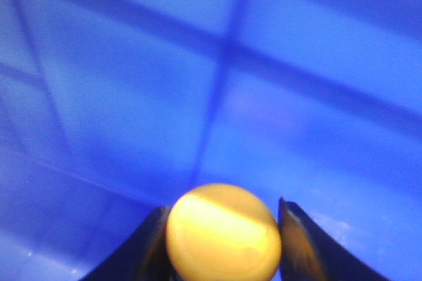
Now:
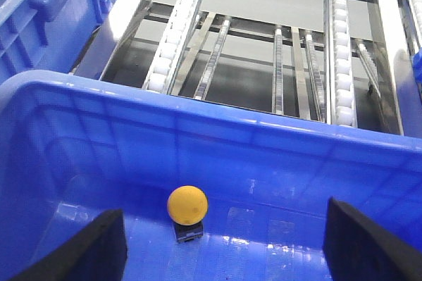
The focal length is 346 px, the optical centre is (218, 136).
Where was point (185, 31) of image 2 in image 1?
out of view
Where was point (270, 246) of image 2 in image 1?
out of view
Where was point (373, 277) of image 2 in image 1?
on the gripper
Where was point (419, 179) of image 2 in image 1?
out of view
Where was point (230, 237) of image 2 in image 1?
out of view
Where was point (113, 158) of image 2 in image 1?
[40, 113]
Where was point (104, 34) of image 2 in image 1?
out of view
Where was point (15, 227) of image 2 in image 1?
out of view
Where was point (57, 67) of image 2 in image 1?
out of view
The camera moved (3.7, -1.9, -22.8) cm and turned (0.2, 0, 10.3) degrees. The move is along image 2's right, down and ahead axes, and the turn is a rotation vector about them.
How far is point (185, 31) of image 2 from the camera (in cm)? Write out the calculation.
Match in image 1: out of view, so can't triangulate
Depth ≈ 59.6 cm
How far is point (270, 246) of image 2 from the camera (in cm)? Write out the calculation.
Match in image 1: out of view, so can't triangulate
Depth ≈ 39.4 cm
